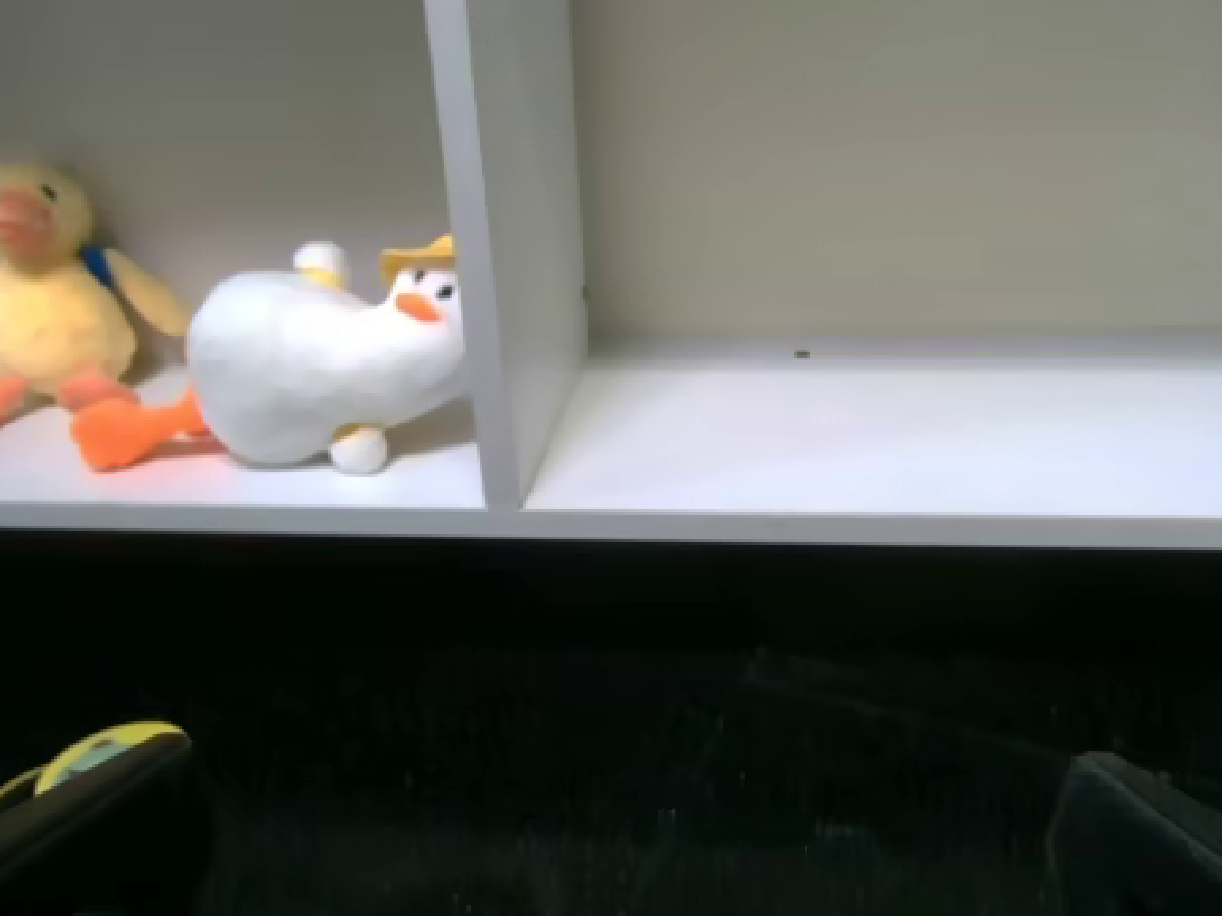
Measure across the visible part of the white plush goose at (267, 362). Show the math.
Actual size ≈ 7.4 cm
Endpoints: (262, 272), (273, 464)
Size in pixels = √((273 − 262)² + (464 − 272)²) = 192 px
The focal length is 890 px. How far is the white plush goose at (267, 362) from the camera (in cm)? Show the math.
Depth = focal length × actual size ÷ size in pixels = 890 × 7.4 ÷ 192 = 34.3 cm
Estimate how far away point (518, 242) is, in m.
0.329
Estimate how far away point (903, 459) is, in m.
0.348
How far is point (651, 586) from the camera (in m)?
0.430
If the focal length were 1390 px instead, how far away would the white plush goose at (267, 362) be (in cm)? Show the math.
Depth = focal length × actual size ÷ size in pixels = 1390 × 7.4 ÷ 192 = 53.6 cm
